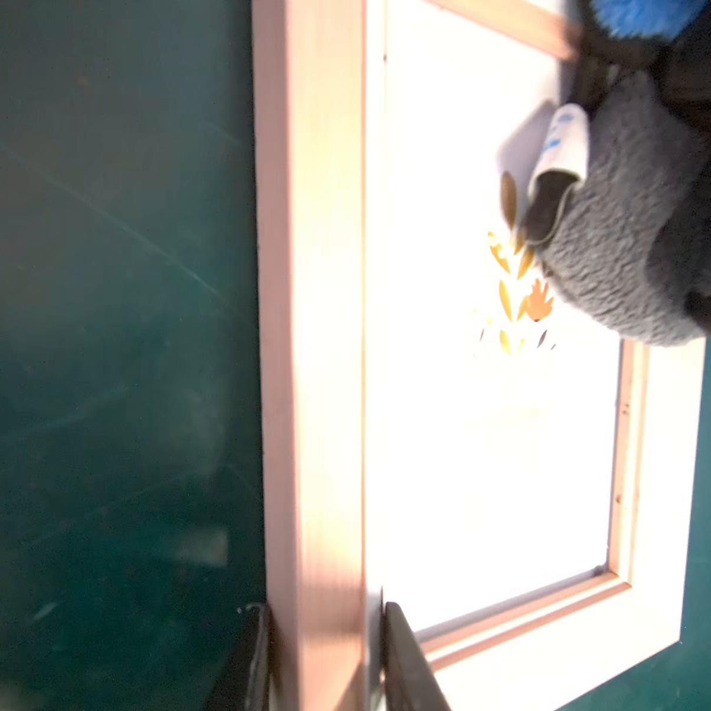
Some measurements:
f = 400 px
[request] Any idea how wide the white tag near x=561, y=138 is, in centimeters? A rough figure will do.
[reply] Approx. 1 centimeter
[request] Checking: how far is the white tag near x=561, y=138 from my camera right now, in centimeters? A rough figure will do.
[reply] Approx. 10 centimeters
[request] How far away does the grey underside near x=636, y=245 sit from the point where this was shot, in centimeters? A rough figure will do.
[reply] Approx. 10 centimeters
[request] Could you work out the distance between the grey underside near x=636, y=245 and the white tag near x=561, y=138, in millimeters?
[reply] Approx. 32 millimeters
